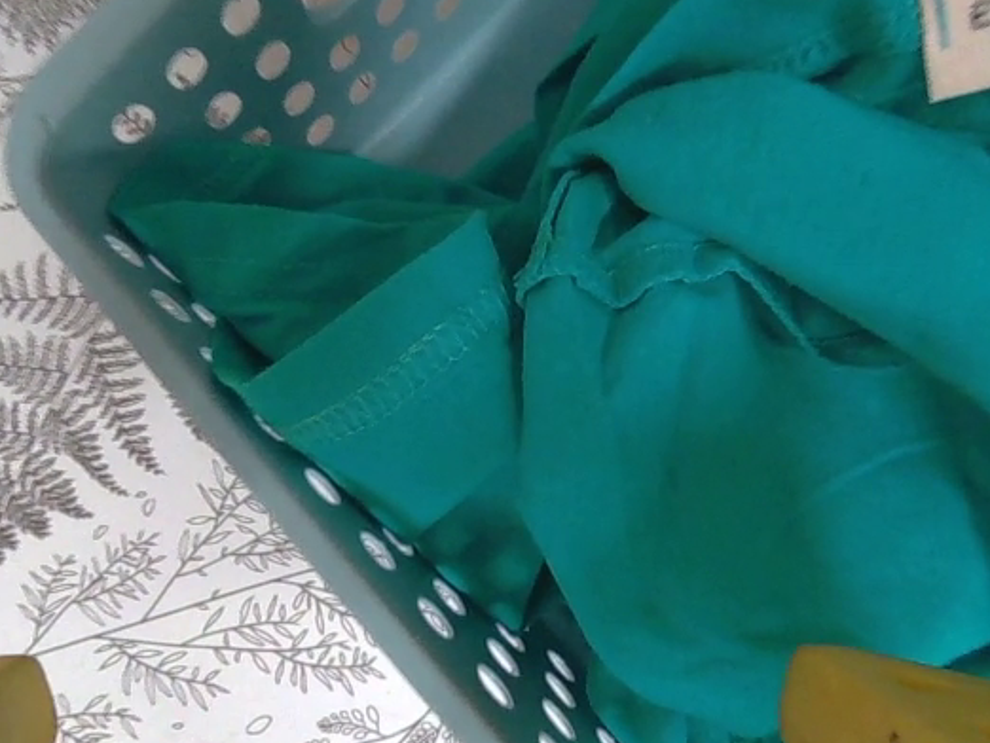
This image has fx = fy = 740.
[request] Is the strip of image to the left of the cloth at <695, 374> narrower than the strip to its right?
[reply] no
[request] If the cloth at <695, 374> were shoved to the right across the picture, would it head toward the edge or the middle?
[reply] the edge
